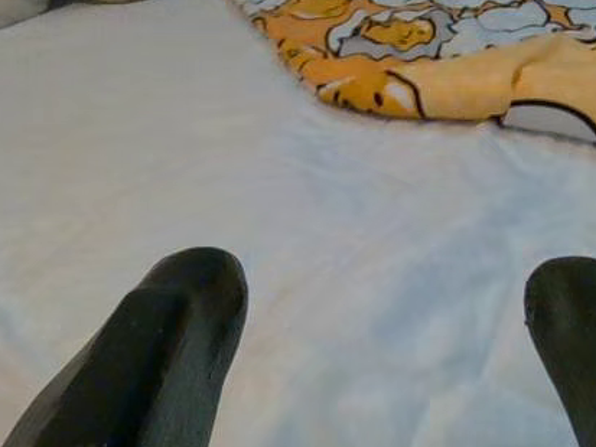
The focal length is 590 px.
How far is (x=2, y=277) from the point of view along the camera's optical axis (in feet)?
1.422

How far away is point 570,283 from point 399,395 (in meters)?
0.237

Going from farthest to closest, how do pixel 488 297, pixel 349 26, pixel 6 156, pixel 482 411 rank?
pixel 349 26 > pixel 6 156 > pixel 488 297 > pixel 482 411

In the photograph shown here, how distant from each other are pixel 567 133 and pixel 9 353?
0.438m

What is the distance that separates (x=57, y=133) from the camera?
641 mm

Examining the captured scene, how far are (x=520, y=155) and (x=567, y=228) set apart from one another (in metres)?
0.099

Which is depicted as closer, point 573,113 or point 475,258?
point 475,258

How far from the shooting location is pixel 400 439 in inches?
11.66

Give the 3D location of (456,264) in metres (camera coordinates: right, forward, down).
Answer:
(0.103, 0.374, 0.027)

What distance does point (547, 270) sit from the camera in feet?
0.323

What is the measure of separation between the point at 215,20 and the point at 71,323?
649 millimetres

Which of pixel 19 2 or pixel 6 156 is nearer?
pixel 6 156

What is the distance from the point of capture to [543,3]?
2.538 ft

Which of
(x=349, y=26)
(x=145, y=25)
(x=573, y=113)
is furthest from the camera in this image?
(x=145, y=25)

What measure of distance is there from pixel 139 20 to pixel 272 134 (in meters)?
0.513

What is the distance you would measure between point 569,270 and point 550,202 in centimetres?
35.1

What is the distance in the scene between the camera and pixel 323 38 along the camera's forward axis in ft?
2.496

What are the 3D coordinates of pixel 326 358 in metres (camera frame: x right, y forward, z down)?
(0.017, 0.331, 0.077)

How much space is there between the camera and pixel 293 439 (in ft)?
0.975

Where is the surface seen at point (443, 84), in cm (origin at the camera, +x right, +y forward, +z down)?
(13.6, 53.5, -12.9)

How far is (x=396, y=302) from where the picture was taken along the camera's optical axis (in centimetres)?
35.7

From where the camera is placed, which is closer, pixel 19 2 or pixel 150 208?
pixel 150 208

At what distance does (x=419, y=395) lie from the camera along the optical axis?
0.311 meters
